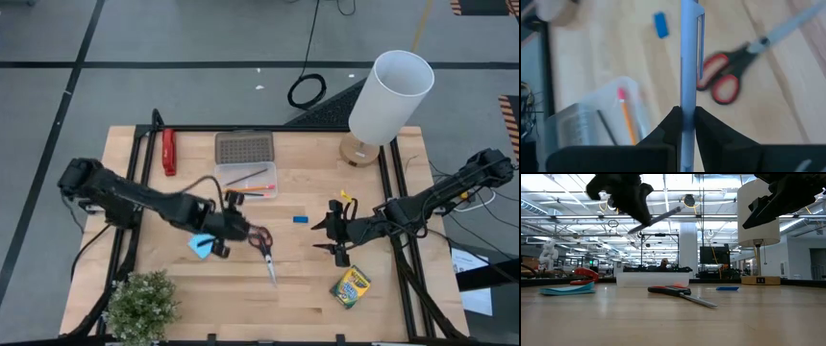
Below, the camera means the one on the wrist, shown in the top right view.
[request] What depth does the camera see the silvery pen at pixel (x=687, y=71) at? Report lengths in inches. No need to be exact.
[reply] Somewhere near 4 in.
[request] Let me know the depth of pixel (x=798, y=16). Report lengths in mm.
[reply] It's 202 mm away.
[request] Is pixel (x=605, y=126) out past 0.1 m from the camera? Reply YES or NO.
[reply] YES
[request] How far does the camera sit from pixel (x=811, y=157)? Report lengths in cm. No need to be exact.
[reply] Around 4 cm.
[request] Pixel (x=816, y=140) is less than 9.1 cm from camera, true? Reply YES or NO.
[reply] NO
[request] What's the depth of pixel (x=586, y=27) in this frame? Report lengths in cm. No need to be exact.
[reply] Pixel (x=586, y=27) sits about 39 cm away.
